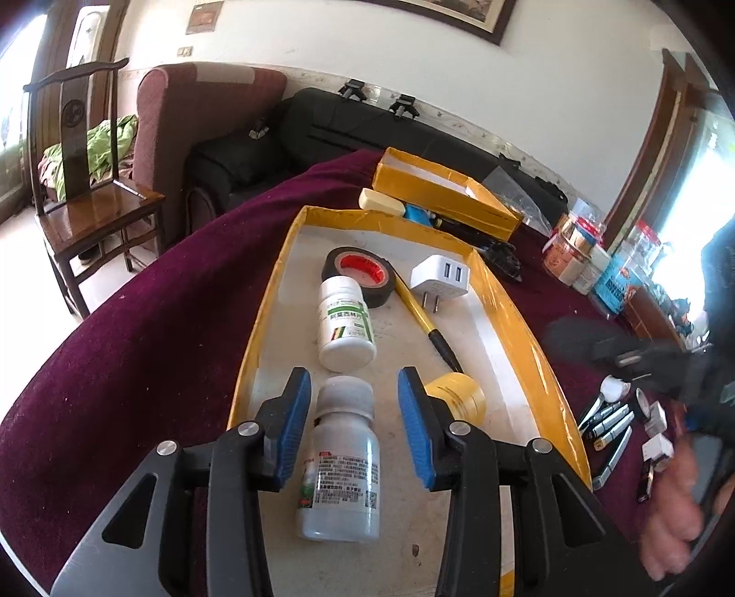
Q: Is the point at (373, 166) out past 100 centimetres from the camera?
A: No
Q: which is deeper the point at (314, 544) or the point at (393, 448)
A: point at (393, 448)
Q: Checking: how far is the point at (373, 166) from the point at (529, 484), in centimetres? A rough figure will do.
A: 56
